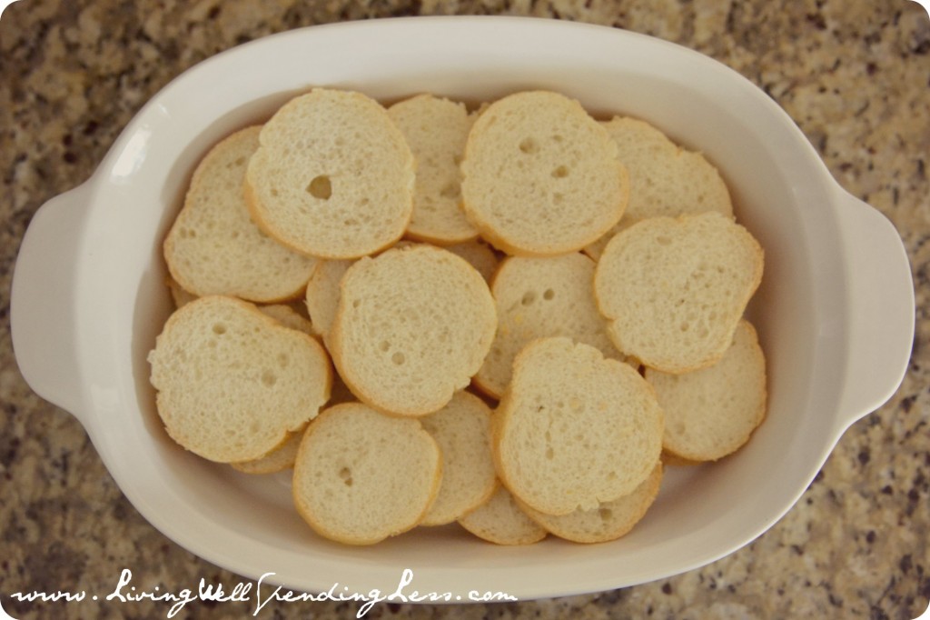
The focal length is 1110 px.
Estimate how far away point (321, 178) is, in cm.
45.7
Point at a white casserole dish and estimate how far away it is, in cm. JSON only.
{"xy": [610, 70], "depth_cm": 44.6}
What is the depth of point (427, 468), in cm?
43.7
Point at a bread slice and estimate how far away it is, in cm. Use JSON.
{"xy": [234, 379], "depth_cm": 44.6}
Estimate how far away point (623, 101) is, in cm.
46.2
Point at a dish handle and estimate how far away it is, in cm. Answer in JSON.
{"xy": [49, 301], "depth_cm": 42.2}
